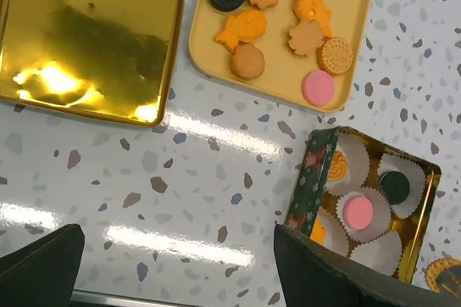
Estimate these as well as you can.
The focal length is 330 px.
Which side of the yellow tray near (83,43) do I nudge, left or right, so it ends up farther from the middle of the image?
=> right
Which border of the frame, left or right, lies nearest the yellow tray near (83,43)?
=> left
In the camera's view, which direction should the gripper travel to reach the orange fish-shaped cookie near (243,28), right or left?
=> right
